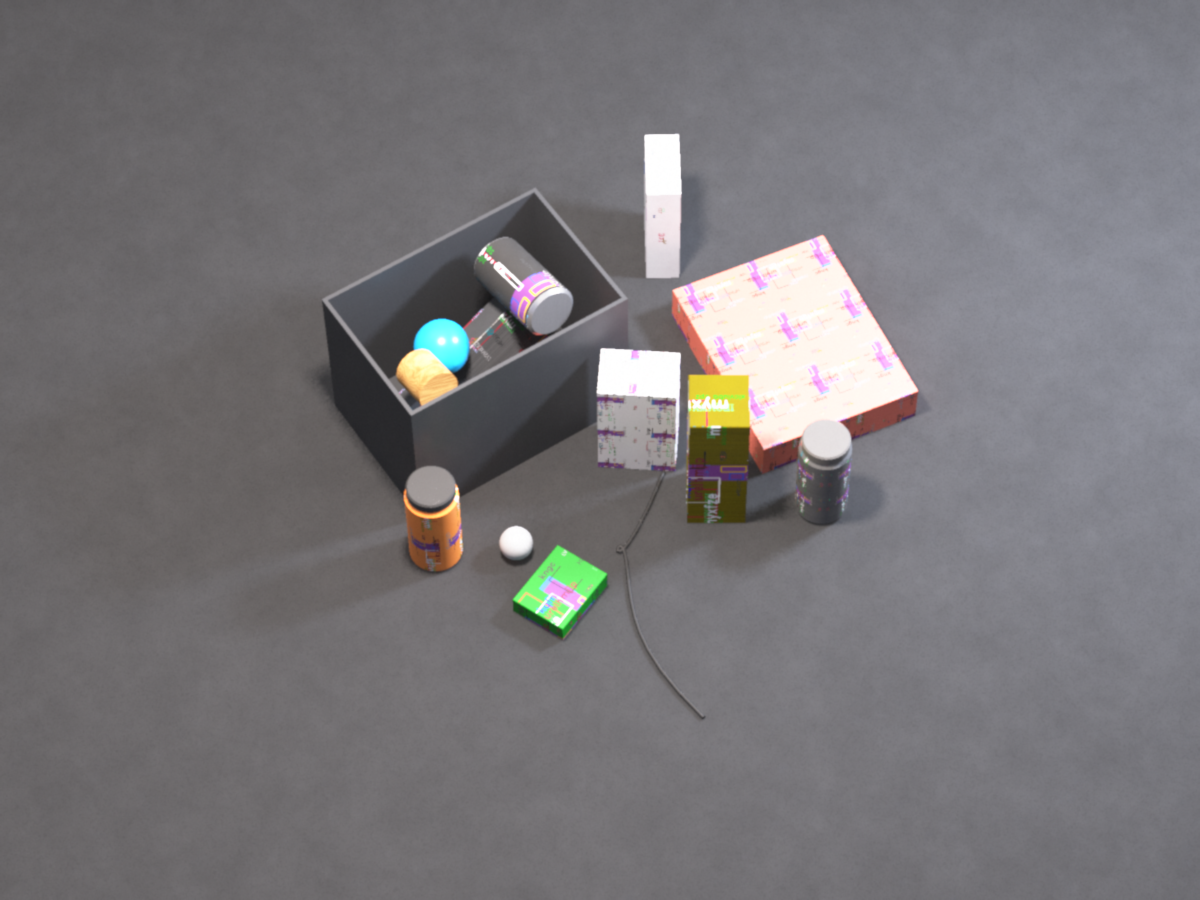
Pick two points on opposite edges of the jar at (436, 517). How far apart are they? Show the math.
Actual span: about 6.3 cm
Edge pixels: (406, 520), (459, 516)
Apparent span = sqrt((459 - 406)^2 + (520 - 516)^2) = 53 px
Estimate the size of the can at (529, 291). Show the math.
Actual span: about 13.3 cm
Edge pixels: (483, 248), (562, 323)
Apparent span = sqrt((562 - 483)^2 + (323 - 248)^2) = 109 px
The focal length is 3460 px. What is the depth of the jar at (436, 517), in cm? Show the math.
Distance from the camera = focal length * actual span / apparent span = 3460 * 6.3 / 53 = 411.3 cm
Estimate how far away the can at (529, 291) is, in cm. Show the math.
Distance from the camera = focal length * actual span / apparent span = 3460 * 13.3 / 109 = 422.2 cm
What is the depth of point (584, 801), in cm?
394.4
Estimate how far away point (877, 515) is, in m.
4.157
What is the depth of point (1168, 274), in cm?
435.5
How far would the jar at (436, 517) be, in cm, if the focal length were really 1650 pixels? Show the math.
Distance from the camera = focal length * actual span / apparent span = 1650 * 6.3 / 53 = 196.1 cm
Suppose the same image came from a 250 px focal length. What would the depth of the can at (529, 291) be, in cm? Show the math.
Distance from the camera = focal length * actual span / apparent span = 250 * 13.3 / 109 = 30.5 cm
